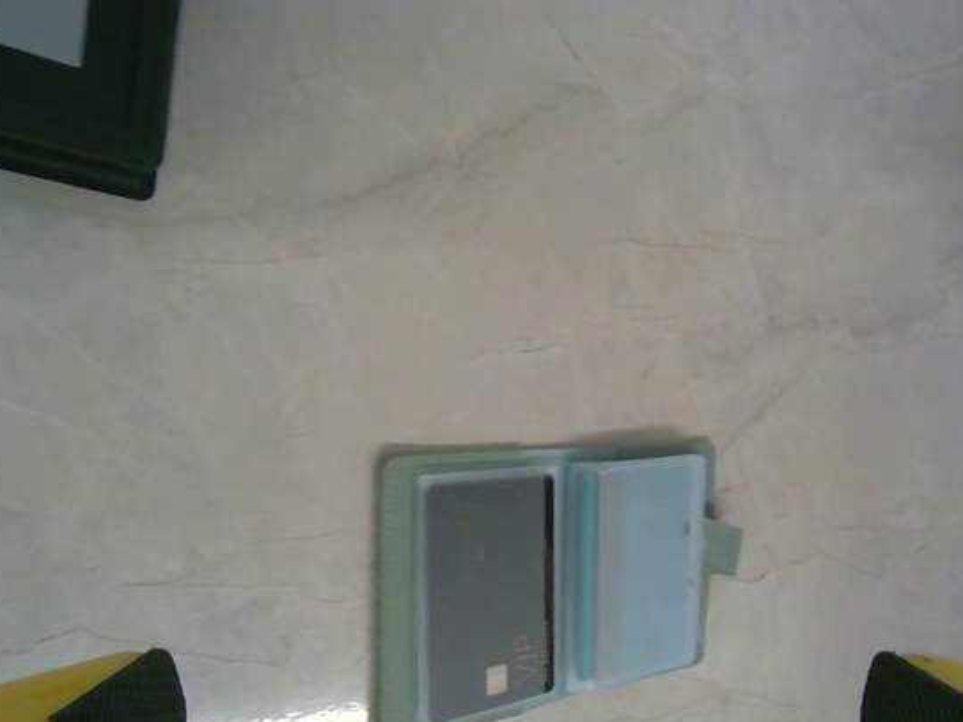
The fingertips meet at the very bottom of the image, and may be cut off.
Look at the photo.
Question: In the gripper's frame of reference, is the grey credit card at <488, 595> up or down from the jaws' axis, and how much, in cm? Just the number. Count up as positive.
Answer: -9.6

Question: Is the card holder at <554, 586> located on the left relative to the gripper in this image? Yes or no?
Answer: No

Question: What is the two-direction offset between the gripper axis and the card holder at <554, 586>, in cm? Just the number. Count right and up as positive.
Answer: [1.4, -10.3]

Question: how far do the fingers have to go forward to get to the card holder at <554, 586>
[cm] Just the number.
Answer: 15.0

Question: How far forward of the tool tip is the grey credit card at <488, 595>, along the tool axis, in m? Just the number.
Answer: 0.136

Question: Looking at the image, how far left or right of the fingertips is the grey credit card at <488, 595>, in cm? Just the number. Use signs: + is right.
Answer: -1.1

